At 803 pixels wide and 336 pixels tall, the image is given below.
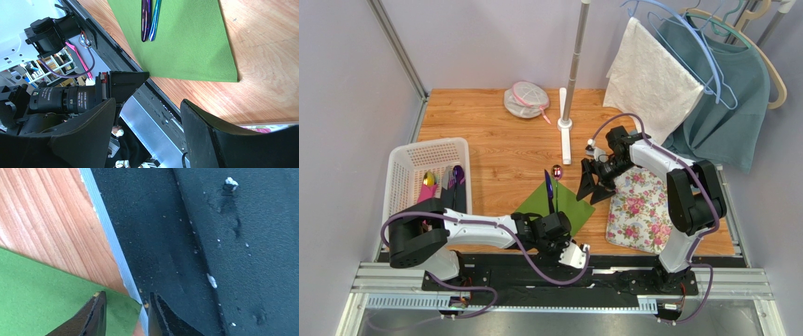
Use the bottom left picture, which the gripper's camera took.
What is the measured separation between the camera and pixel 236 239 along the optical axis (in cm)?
13.5

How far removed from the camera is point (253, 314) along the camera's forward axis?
0.14 metres

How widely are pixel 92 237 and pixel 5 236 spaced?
0.04 meters

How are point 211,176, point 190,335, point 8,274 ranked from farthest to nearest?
point 8,274
point 211,176
point 190,335

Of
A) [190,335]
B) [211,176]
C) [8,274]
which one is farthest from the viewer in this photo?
[8,274]

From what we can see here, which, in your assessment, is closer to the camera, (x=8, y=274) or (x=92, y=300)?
(x=92, y=300)

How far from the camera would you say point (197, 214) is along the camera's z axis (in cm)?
13.5

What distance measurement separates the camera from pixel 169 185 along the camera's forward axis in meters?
0.14

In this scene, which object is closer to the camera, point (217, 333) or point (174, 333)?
point (174, 333)

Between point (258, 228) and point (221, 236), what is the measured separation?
1.6cm

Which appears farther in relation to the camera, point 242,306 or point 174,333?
point 242,306

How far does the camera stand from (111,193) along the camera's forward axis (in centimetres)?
13.9

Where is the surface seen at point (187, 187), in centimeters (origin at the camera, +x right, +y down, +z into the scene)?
(1.6, -2.7, 13.2)

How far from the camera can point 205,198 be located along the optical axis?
132mm

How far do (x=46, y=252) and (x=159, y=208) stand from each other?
0.198 ft

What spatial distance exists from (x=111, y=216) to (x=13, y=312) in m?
0.08

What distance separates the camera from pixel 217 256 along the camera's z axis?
0.455ft

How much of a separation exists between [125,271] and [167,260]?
0.069ft

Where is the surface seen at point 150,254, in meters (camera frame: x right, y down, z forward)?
(0.000, 0.001, 0.145)

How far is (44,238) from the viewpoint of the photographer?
0.15m

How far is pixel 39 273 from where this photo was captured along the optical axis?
0.15m

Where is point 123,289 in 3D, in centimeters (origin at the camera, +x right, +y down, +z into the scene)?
(-1.4, 1.9, 15.0)

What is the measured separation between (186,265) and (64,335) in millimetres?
73
